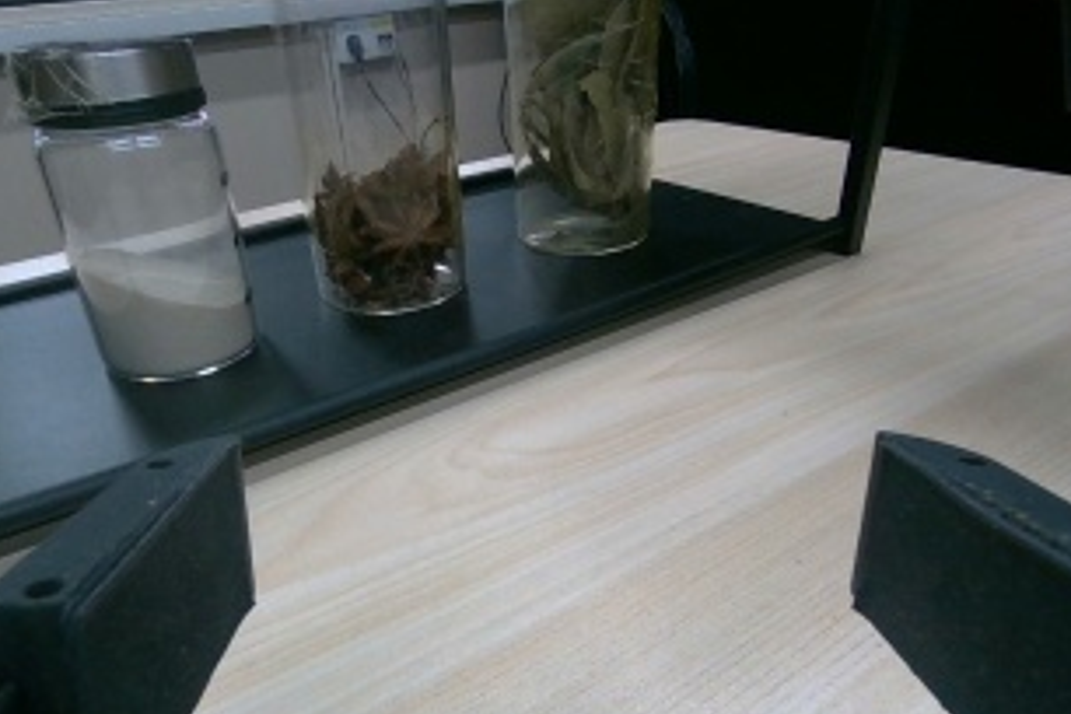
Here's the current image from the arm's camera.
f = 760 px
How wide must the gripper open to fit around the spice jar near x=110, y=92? I'd put it at 53 millimetres.
